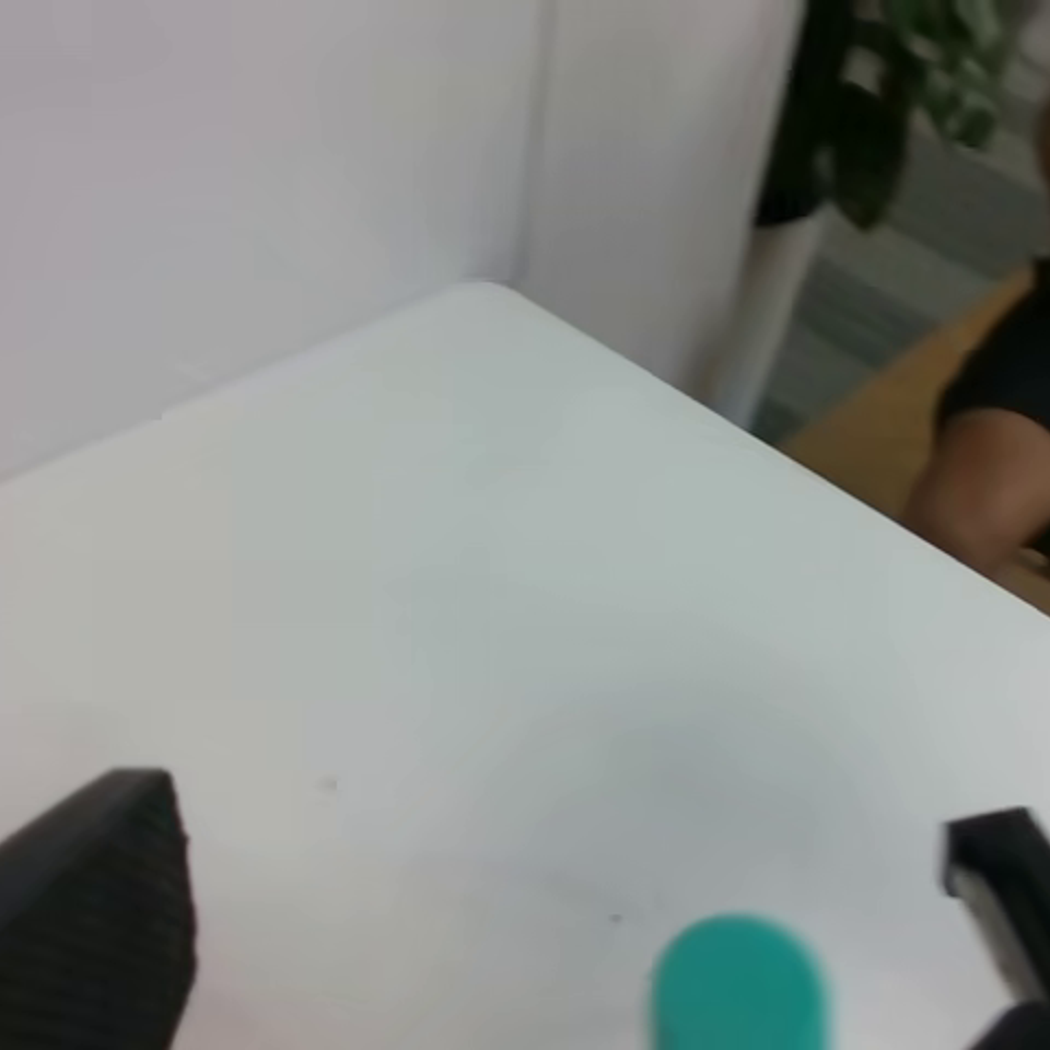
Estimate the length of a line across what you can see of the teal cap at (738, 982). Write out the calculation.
Physical size ≈ 1.9 cm
Edge pixels: (652, 982), (823, 982)
Size in pixels = 823 - 652 = 171 px
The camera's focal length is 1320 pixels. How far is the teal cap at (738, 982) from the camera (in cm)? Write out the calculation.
Depth = focal length * physical size / size in pixels = 1320 * 1.9 / 171 = 14.7 cm
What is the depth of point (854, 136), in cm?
138.7
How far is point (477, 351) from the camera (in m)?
0.754
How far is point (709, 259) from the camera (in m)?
1.062
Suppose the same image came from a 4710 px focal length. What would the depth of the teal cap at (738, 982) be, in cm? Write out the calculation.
Depth = focal length * physical size / size in pixels = 4710 * 1.9 / 171 = 52.3 cm
